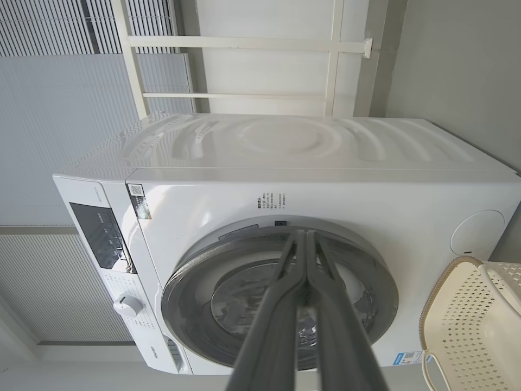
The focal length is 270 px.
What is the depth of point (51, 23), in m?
0.951
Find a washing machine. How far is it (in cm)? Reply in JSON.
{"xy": [191, 196], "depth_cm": 40.8}
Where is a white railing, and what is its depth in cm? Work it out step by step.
Location: (331, 45)
Edge pixels: (124, 59), (337, 59)
Size in the image = 337 - 124 = 213 px
True size ≈ 76.6 cm
Depth = focal length × true size / size in the image = 270 × 76.6 / 213 = 97.1 cm
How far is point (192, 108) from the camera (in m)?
1.120
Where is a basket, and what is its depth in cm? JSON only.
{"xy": [512, 335], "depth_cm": 51.1}
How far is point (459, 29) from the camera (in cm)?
62.4
